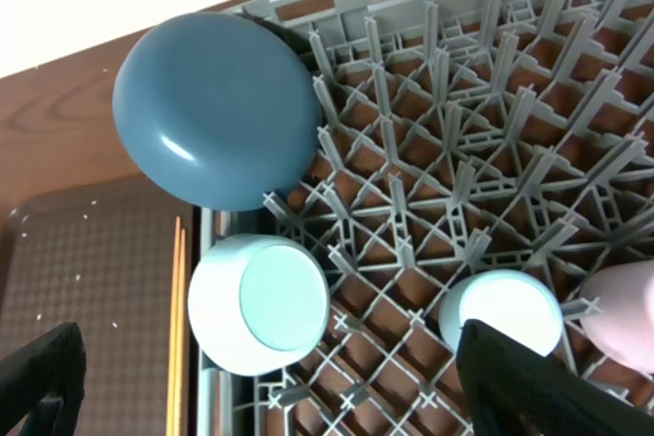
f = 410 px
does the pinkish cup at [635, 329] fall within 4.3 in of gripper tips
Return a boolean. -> false
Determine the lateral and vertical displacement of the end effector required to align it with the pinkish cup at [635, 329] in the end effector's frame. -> 8.4 in to the right, then 3.8 in down
